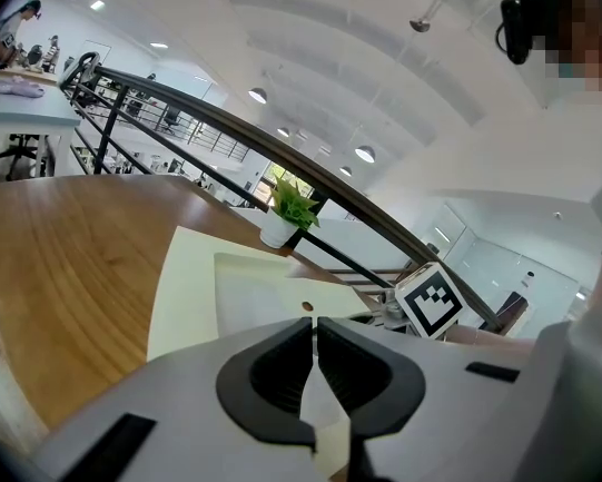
At which pixel can you see any sheet, and how far away, in cm?
x=260, y=288, 31 centimetres

